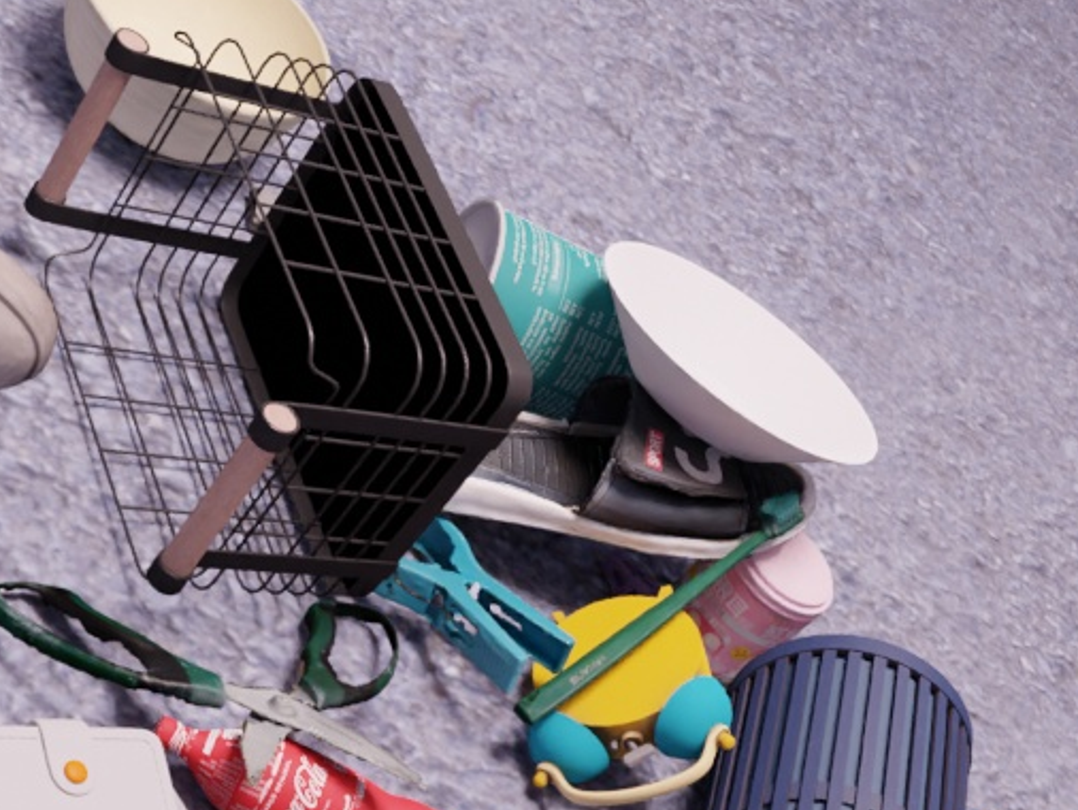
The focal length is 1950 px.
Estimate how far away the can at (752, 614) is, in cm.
106.2
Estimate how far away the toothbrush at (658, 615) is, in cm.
95.2
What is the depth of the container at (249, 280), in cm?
89.1
